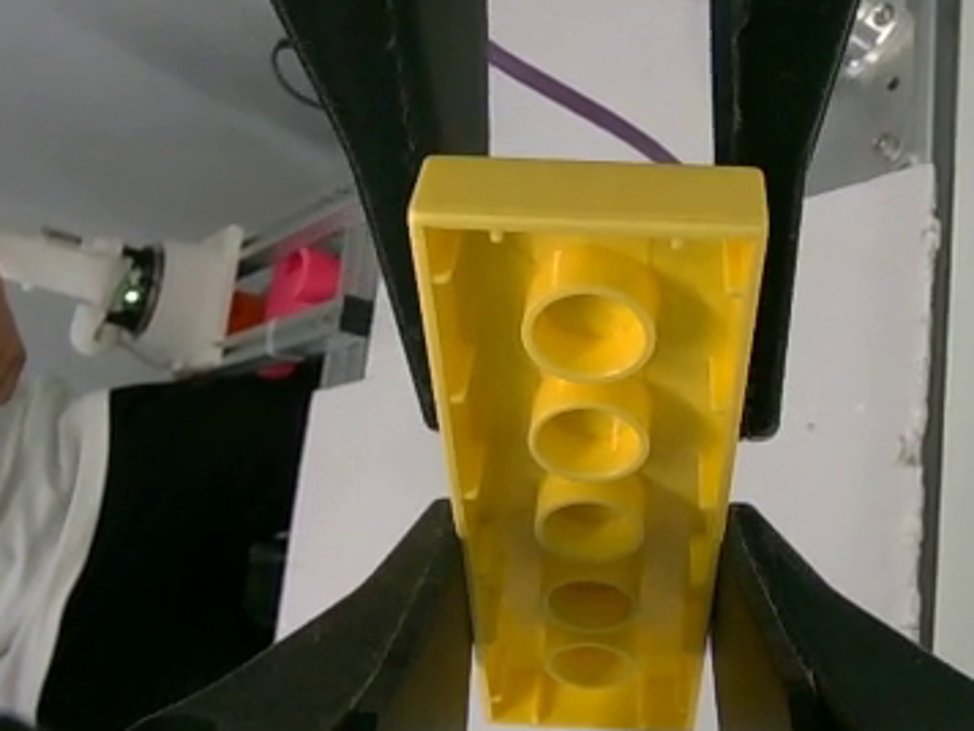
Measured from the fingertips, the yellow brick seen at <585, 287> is 59 millimeters away.
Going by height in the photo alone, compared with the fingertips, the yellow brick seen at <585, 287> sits higher.
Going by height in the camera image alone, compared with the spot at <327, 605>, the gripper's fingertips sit higher.
